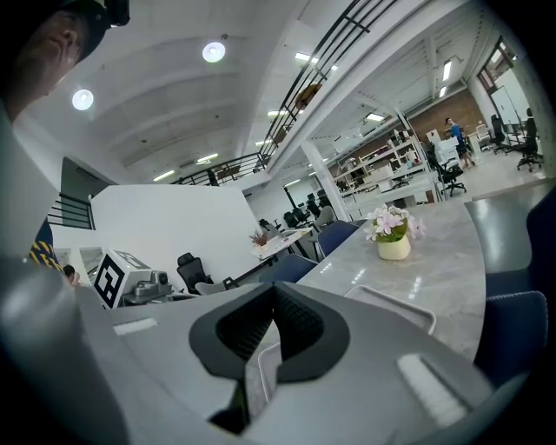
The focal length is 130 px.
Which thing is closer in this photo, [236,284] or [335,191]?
[236,284]

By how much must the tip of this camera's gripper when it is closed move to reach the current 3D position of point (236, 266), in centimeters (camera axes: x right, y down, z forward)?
(-88.5, 102.6, 278.1)

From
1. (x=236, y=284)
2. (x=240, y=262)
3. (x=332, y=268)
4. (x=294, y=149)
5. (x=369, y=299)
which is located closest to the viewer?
(x=369, y=299)

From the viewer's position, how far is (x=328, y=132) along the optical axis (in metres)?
3.427

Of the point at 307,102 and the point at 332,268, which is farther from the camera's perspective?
the point at 307,102

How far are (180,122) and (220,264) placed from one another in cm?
543.5

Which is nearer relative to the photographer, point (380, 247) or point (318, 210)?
point (380, 247)

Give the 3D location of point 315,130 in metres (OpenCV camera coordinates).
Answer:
(0.961, -2.114, 2.710)

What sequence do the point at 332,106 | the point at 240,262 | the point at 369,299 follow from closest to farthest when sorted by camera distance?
the point at 369,299, the point at 332,106, the point at 240,262

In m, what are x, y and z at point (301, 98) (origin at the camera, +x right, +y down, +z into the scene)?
(0.671, -3.061, 2.598)

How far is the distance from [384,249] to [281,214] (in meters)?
5.630

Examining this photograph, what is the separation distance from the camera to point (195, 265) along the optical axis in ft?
7.646

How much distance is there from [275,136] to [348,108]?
2.489 meters

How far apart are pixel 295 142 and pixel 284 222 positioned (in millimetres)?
3544

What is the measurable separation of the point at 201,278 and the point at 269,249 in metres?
1.880

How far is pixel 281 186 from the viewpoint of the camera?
6298mm

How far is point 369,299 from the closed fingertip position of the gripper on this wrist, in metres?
0.388

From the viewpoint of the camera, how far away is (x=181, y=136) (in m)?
4.371

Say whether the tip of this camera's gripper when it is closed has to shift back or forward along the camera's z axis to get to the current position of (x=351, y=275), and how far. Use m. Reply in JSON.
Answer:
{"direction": "forward", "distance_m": 0.356}

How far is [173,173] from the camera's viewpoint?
209.59 inches

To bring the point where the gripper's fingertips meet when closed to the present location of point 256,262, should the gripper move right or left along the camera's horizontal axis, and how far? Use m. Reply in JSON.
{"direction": "left", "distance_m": 0.449}

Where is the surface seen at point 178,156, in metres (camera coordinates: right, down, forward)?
(-4.630, -3.055, 5.110)

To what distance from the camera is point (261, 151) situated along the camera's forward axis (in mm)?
5295

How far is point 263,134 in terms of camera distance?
18.463 feet

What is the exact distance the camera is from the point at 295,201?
20.780 ft

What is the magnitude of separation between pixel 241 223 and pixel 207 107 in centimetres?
467.5

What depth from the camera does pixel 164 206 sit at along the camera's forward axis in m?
2.460
